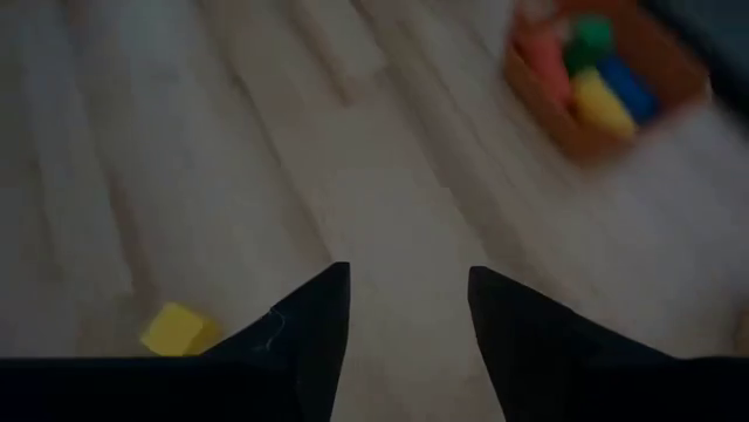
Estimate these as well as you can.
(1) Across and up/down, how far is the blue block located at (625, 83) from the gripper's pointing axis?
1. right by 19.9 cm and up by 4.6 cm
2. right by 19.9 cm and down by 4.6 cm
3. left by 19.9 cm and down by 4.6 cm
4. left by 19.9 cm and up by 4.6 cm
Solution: 1.
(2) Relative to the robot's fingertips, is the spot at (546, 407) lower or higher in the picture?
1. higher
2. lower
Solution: 2.
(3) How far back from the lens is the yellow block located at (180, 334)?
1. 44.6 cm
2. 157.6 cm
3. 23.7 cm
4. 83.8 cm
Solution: 3.
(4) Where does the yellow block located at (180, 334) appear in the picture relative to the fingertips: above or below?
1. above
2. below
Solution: 2.
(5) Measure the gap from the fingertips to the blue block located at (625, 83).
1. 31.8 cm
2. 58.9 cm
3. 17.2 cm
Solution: 1.
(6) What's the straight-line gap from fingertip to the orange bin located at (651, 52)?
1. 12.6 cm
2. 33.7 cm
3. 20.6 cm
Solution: 2.
